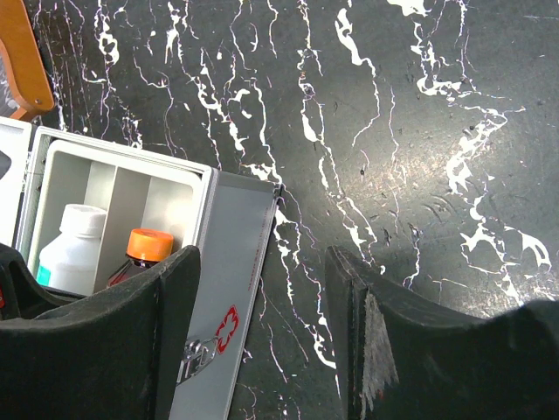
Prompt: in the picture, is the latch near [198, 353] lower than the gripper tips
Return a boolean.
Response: True

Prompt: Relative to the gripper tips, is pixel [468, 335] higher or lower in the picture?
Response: Lower

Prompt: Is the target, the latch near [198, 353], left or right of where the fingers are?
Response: Left

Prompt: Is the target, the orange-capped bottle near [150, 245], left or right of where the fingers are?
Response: Left

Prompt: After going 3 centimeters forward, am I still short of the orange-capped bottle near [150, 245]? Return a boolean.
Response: True

